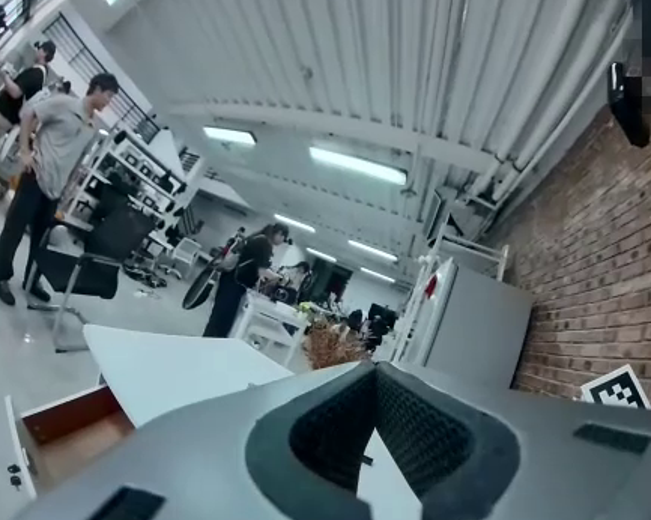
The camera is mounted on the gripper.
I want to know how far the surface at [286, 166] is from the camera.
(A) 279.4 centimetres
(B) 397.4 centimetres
B
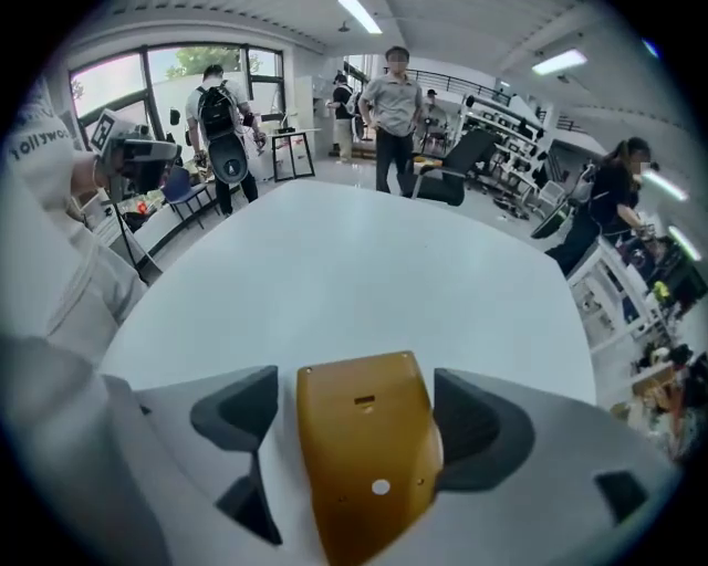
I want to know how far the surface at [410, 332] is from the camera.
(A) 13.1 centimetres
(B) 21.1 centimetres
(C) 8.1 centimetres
A
